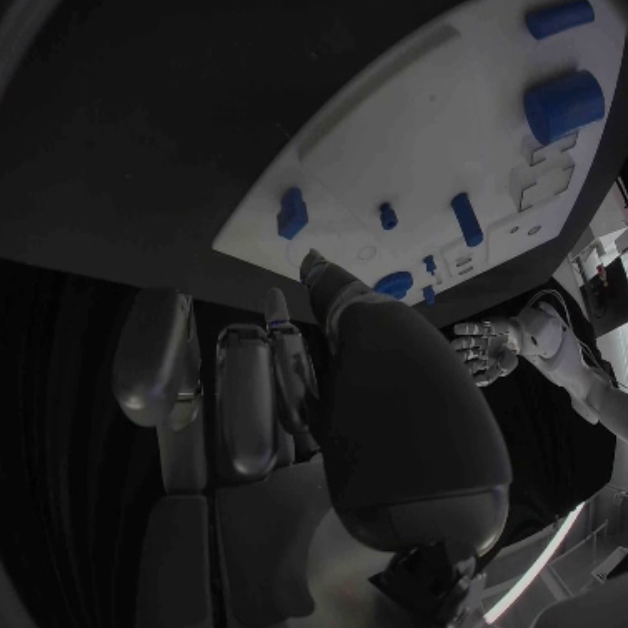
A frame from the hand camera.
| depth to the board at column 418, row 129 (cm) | 11 |
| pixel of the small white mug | Not in view. |
